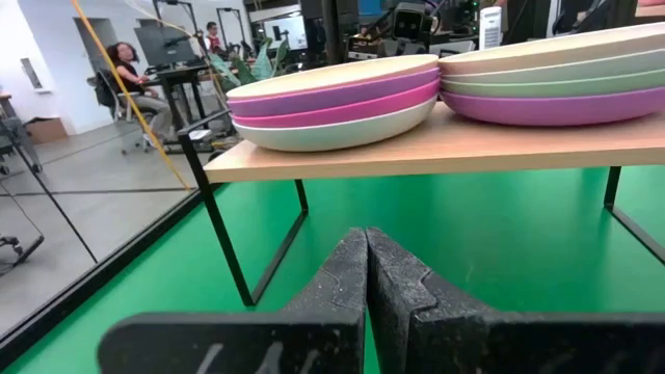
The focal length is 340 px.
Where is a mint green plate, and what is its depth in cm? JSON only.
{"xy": [649, 79], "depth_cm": 21.3}
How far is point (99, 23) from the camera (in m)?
3.985
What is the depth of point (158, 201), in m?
2.482
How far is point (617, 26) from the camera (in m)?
0.558
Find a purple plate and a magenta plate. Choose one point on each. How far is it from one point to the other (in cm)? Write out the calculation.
Purple plate: at (315, 100), depth: about 24.7 cm
Magenta plate: at (377, 107), depth: about 25.7 cm
Difference in the image plane: about 4.7 cm
Depth difference = 25.7 - 24.7 = 1.0 cm
Distance = sqrt(difference in the image plane^2 + depth difference^2) = sqrt(4.7^2 + 1.0^2) = 4.8 cm
